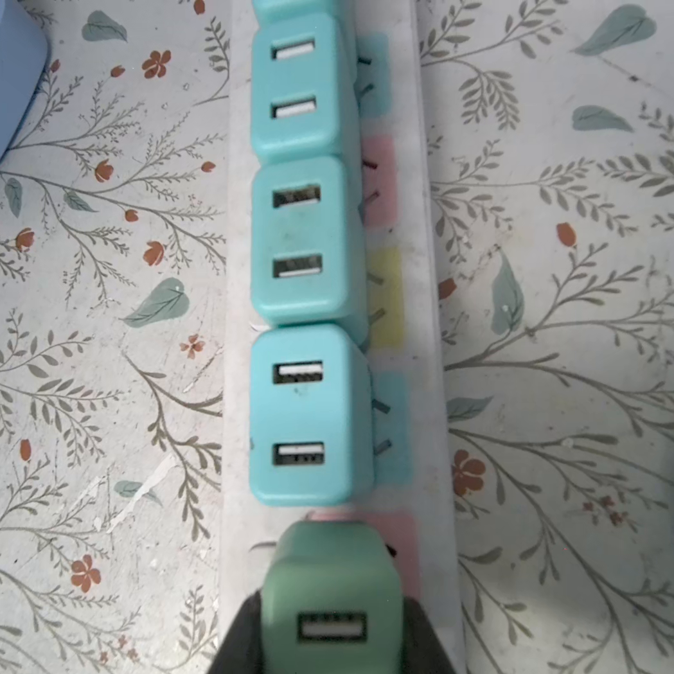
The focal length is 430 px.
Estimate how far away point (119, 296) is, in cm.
20.7
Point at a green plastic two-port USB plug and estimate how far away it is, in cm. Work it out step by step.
Position in the image: (331, 581)
Edges: (260, 646), (402, 646)
Span in pixels = 402 - 260 = 142 px
Real span ≈ 2.5 cm
Distance = focal length × real span / span in pixels = 430 × 2.5 / 142 = 7.6 cm
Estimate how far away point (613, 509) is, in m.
0.151
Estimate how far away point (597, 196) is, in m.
0.170
